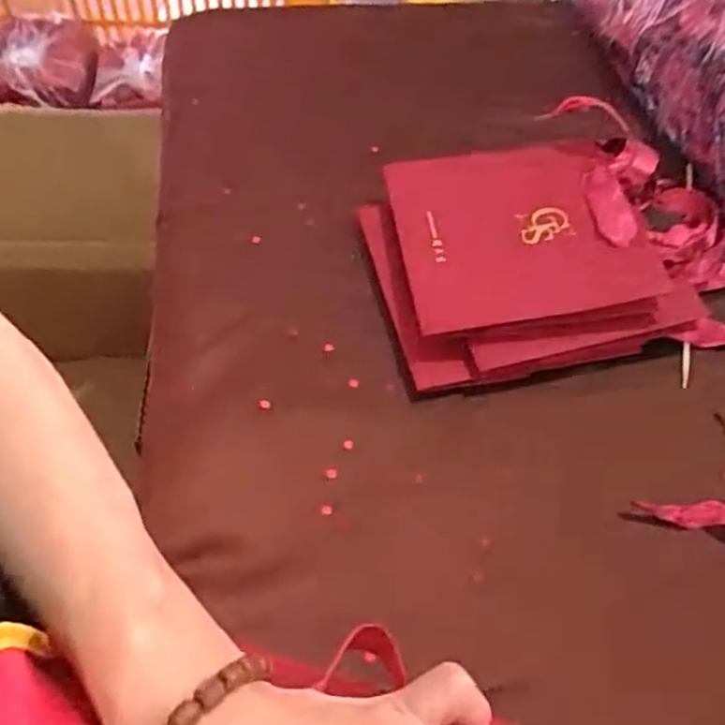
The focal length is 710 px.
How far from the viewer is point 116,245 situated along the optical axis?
0.83 meters

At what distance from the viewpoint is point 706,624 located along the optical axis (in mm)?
344

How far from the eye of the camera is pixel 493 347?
395 millimetres

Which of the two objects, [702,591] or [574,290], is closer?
[702,591]

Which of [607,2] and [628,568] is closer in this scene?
[628,568]

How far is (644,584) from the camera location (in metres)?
0.35

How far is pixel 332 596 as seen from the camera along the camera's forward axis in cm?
33.8

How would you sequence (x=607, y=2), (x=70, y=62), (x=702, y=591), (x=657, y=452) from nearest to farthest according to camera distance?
(x=702, y=591) < (x=657, y=452) < (x=607, y=2) < (x=70, y=62)

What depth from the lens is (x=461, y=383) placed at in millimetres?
398

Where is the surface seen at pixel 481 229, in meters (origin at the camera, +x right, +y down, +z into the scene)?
(0.073, -0.081, 0.433)

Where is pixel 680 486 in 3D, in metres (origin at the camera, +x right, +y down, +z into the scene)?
(0.169, 0.066, 0.379)

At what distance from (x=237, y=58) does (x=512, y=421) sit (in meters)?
0.40

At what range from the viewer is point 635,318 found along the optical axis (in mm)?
395

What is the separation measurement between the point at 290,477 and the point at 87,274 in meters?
0.59

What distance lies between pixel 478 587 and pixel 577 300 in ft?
0.53

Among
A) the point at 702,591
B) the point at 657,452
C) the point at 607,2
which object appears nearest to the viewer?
the point at 702,591

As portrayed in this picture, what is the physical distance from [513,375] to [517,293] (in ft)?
0.15

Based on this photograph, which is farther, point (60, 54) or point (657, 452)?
point (60, 54)

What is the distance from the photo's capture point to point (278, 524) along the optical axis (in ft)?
1.18

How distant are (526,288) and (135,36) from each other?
0.92 metres

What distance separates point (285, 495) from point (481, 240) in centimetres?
19.0

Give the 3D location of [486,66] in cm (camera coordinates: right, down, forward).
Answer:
(10.6, -25.4, 61.2)

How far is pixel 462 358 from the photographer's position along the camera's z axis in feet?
1.30
